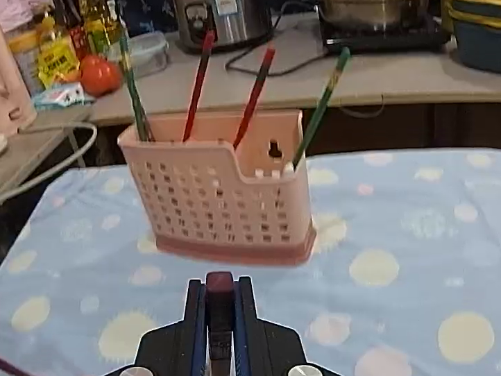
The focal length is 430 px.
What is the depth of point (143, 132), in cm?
47.6
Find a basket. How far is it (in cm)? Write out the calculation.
Location: (216, 202)
Endpoints: (214, 112), (218, 261)
Size in the image = sqrt((218 - 214)^2 + (261 - 112)^2) = 149 px
Physical size: about 16.3 cm
Depth = focal length * physical size / size in the image = 430 * 16.3 / 149 = 47.0 cm
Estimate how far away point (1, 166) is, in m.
0.68
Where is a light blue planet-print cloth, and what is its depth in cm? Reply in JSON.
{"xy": [447, 277], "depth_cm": 37.5}
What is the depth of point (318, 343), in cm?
35.4
